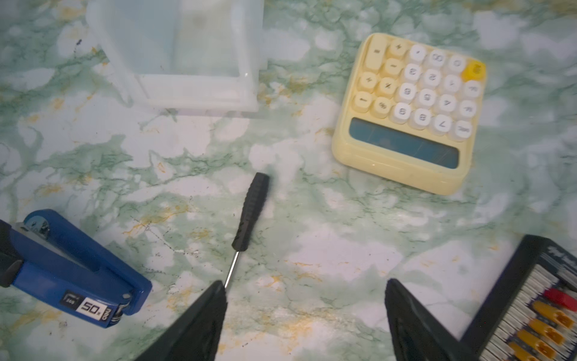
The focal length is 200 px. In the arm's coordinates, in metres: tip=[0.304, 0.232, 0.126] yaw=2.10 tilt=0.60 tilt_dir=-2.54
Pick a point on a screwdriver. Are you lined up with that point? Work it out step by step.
Screwdriver: pixel (257, 192)
Spot straight below the gripper: (303, 243)
Offset right in the image: about -0.043 m
Offset up in the image: about 0.049 m
Image right, in the arm's axes = (cos(yaw), sin(yaw)) = (cos(2.10), sin(2.10)) = (-0.505, 0.863)
Image up, in the arm's axes = (-sin(yaw), cos(yaw)) = (-0.863, -0.505)
Move = offset right * image right + offset up * image up = -0.043 * (-0.505, 0.863) + 0.049 * (-0.863, -0.505) = (-0.021, -0.062) m
Target = tip + move = (0.304, 0.232) + (-0.021, -0.062) = (0.283, 0.170) m
Length of the move = sqrt((-0.021)^2 + (-0.062)^2) = 0.065 m
Lined up (within 0.02 m)? 0.065 >= 0.02, so no
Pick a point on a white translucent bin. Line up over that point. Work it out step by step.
White translucent bin: pixel (183, 51)
Spot straight below the gripper: (303, 243)
Offset right in the image: about -0.135 m
Offset up in the image: about 0.199 m
Image right, in the arm's axes = (cos(yaw), sin(yaw)) = (cos(2.10), sin(2.10)) = (-0.505, 0.863)
Image up, in the arm's axes = (-sin(yaw), cos(yaw)) = (-0.863, -0.505)
Move = offset right * image right + offset up * image up = -0.135 * (-0.505, 0.863) + 0.199 * (-0.863, -0.505) = (-0.104, -0.217) m
Target = tip + move = (0.304, 0.232) + (-0.104, -0.217) = (0.200, 0.015) m
Length of the move = sqrt((-0.104)^2 + (-0.217)^2) = 0.241 m
Lined up before the move (within 0.02 m)? 0.241 >= 0.02, so no
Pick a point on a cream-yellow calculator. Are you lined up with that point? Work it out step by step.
Cream-yellow calculator: pixel (405, 131)
Spot straight below the gripper: (303, 243)
Offset right in the image: about 0.097 m
Offset up in the image: about 0.100 m
Image right, in the arm's axes = (cos(yaw), sin(yaw)) = (cos(2.10), sin(2.10)) = (-0.505, 0.863)
Image up, in the arm's axes = (-sin(yaw), cos(yaw)) = (-0.863, -0.505)
Move = offset right * image right + offset up * image up = 0.097 * (-0.505, 0.863) + 0.100 * (-0.863, -0.505) = (-0.135, 0.033) m
Target = tip + move = (0.304, 0.232) + (-0.135, 0.033) = (0.169, 0.265) m
Length of the move = sqrt((-0.135)^2 + 0.033^2) = 0.139 m
Lined up (within 0.02 m)? 0.139 >= 0.02, so no
